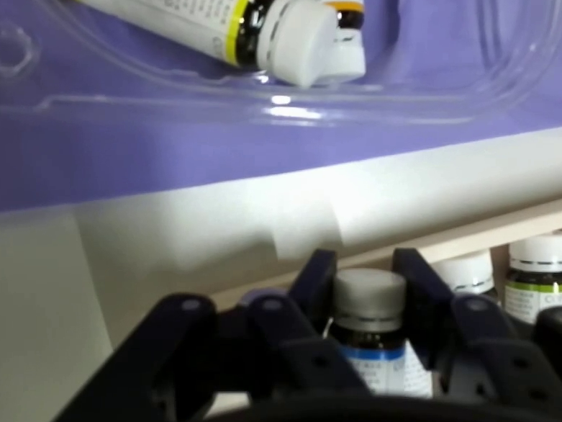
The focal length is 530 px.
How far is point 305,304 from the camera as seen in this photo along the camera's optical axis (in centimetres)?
12.9

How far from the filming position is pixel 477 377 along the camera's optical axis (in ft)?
0.32

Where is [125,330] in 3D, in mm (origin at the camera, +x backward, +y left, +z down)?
(-179, 53, 41)

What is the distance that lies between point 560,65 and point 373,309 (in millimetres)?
151

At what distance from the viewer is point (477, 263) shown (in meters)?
0.19

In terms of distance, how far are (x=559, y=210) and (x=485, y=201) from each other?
1.05 inches

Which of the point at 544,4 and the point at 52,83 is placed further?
the point at 544,4

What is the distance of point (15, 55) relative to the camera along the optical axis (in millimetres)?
164

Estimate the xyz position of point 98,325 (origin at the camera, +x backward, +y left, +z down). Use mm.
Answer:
(-176, 62, 39)

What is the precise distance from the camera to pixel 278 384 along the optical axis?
104 mm

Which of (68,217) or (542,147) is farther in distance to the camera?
(542,147)

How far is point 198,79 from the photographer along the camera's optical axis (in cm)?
18.1

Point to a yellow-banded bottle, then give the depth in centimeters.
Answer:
(180, 10), 15.1 centimeters

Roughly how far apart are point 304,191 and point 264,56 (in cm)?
6.1

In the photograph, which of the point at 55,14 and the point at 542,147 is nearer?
the point at 55,14

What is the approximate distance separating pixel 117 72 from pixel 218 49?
40 millimetres

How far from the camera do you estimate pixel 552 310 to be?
0.12 m

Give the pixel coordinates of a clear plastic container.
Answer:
(302, 111)

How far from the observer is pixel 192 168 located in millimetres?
183
